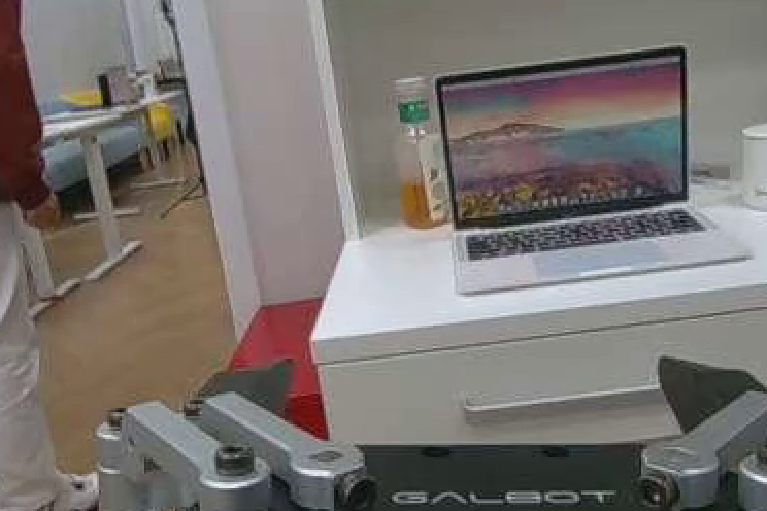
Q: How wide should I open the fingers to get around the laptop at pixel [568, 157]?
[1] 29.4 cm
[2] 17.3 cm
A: 1
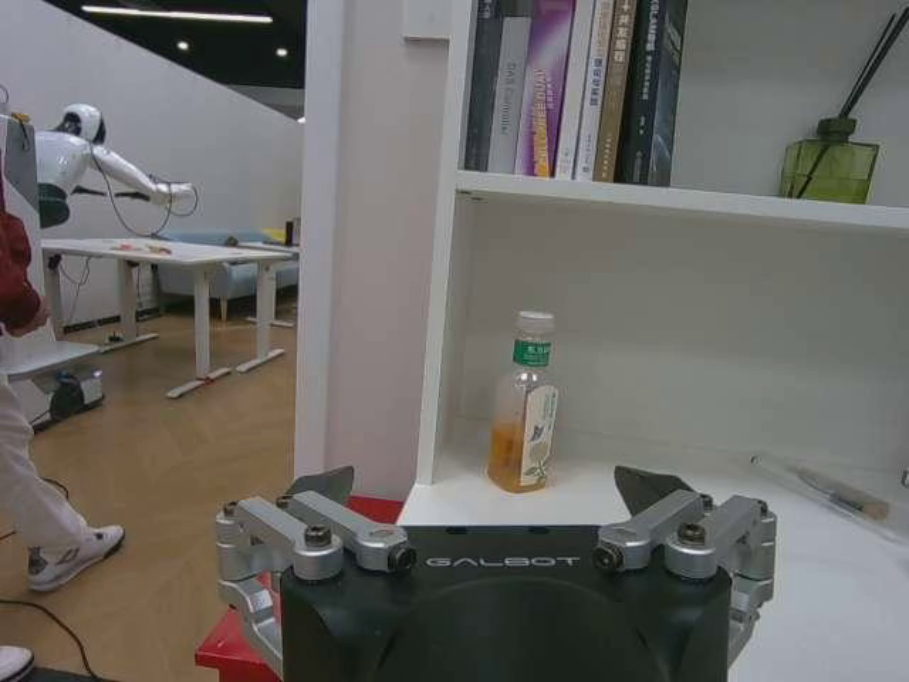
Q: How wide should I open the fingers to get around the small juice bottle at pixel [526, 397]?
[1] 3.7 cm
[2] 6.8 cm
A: 2
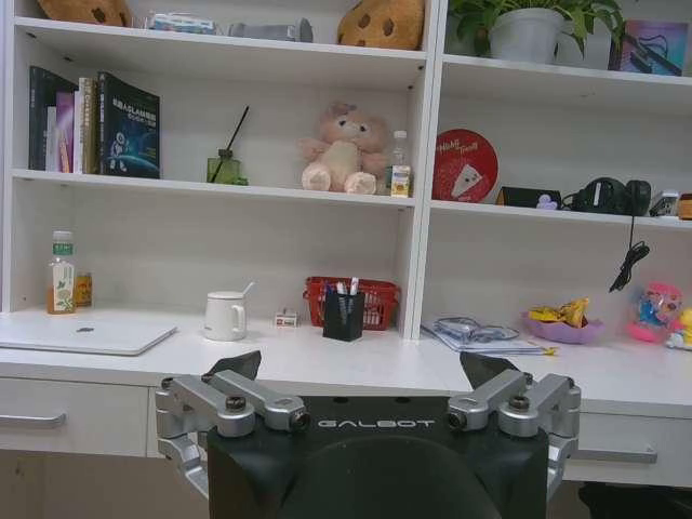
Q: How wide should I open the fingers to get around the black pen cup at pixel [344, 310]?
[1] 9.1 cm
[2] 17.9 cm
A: 1
